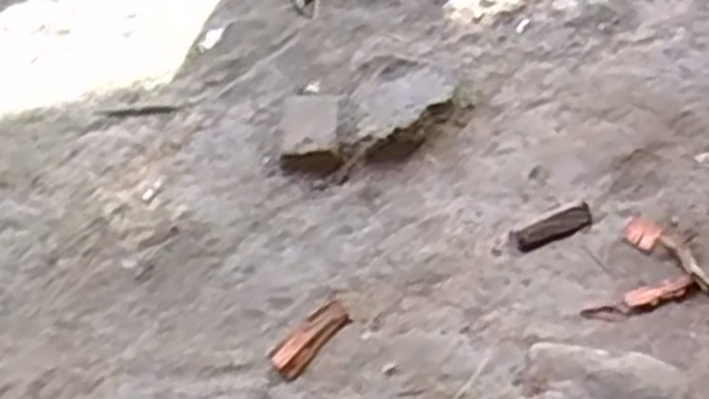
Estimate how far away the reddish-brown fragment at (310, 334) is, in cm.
61.9
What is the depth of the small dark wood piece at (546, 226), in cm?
65.4
